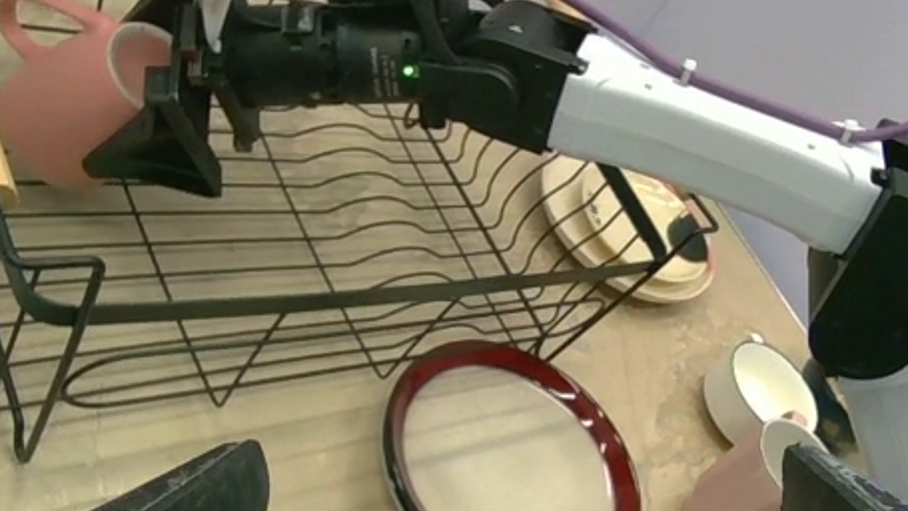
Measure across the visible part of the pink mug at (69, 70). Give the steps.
Real span: about 10.6 cm
Edges: (34, 174), (91, 8)
Span in the image = sqrt((91 - 34)^2 + (174 - 8)^2) = 176 px
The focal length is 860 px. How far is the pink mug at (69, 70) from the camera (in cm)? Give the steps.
Distance from the camera = focal length * real span / span in the image = 860 * 10.6 / 176 = 51.8 cm
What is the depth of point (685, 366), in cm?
83.6
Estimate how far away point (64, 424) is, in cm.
48.4
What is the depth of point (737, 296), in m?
0.968
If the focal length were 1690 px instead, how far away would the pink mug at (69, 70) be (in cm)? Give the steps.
Distance from the camera = focal length * real span / span in the image = 1690 * 10.6 / 176 = 101.8 cm
